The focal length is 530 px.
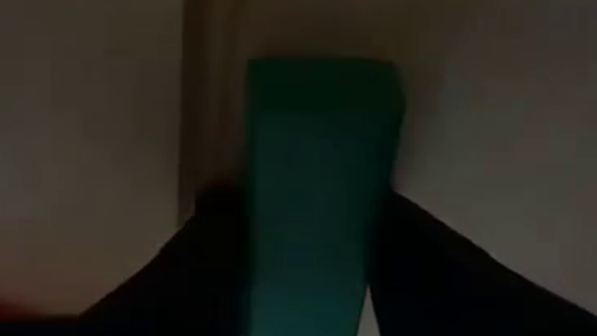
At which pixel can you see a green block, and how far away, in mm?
(309,208), 91 mm

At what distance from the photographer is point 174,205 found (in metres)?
0.108

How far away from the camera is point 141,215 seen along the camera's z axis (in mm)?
110

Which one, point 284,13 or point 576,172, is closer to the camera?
point 284,13

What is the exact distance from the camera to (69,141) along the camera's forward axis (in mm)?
97

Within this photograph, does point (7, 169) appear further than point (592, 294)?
No

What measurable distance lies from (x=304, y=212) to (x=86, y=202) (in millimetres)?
47

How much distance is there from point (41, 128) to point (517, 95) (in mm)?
85

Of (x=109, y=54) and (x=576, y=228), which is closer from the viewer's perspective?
(x=109, y=54)

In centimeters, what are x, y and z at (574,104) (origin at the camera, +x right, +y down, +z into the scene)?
(4.8, -1.1, 9.4)

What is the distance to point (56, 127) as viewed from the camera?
0.312 ft

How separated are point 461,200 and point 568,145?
0.86 inches

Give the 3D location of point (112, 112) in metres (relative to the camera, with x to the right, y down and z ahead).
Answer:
(-0.034, -0.010, 0.093)

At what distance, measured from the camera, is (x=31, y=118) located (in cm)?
9.4

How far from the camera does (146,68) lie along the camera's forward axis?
8.8cm

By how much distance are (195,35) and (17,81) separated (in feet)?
0.110

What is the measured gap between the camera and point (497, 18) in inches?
3.29

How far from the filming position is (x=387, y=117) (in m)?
0.080
